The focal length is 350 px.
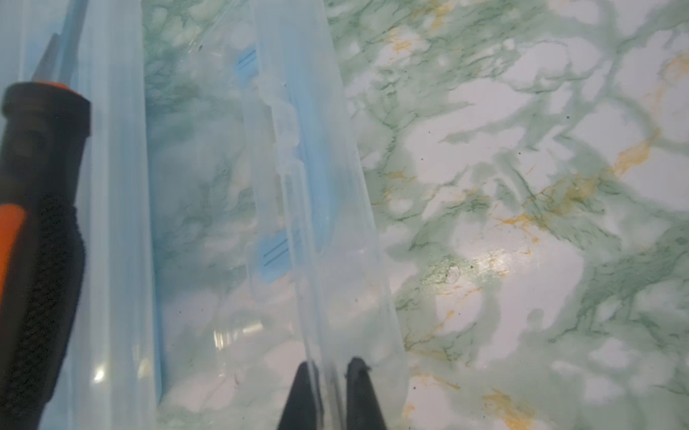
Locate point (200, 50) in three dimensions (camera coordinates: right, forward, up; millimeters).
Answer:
(-125, 281, 135)

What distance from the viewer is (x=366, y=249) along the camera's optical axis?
0.232 m

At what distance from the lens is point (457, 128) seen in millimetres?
236

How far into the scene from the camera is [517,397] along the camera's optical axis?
8.21 inches

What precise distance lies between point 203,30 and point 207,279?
0.201 meters

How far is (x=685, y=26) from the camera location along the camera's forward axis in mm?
224

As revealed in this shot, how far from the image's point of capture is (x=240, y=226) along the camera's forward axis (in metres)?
0.249

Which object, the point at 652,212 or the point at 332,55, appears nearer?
the point at 652,212

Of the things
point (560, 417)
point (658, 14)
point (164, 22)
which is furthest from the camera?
point (164, 22)

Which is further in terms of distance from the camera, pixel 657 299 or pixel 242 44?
pixel 242 44

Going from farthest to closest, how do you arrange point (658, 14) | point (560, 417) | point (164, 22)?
1. point (164, 22)
2. point (658, 14)
3. point (560, 417)

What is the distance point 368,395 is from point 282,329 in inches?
6.35

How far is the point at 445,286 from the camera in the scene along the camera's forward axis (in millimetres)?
223

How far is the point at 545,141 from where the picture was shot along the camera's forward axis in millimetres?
227

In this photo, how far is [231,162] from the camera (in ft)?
0.849

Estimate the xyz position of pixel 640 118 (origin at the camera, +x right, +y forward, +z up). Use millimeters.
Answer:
(181, 220, 57)

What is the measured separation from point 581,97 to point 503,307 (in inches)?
5.36

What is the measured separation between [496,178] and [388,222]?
7.3cm

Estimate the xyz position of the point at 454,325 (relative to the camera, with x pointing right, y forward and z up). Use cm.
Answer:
(6.5, 21.9, -6.1)

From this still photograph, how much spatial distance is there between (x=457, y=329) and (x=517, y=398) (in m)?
0.044

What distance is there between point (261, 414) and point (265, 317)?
55 millimetres

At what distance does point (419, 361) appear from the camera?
0.718ft
